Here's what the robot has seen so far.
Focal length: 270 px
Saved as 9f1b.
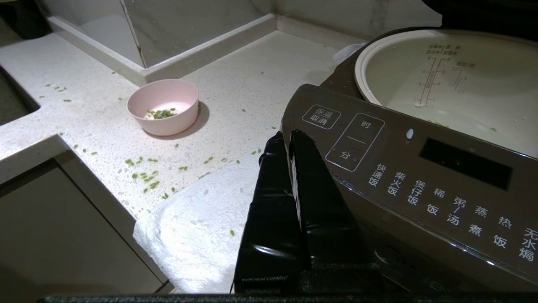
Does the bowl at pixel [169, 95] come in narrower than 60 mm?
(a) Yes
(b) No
(b)

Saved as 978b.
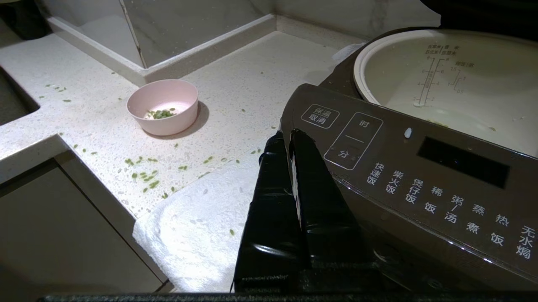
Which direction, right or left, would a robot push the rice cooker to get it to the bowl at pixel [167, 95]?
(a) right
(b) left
(b)

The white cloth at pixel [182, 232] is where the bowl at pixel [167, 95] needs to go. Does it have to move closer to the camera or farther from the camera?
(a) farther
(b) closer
(b)

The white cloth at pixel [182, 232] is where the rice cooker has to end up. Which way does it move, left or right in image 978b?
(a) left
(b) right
(a)

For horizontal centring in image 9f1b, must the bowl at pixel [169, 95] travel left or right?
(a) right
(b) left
(a)

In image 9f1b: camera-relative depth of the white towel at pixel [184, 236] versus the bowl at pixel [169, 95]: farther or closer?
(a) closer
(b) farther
(a)

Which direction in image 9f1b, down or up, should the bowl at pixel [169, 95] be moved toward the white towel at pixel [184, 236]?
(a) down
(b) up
(a)

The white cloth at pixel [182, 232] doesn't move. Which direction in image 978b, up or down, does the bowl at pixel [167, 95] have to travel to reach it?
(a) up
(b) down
(b)

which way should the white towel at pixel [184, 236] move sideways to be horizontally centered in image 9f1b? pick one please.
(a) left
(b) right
(b)

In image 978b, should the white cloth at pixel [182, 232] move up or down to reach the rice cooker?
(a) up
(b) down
(a)

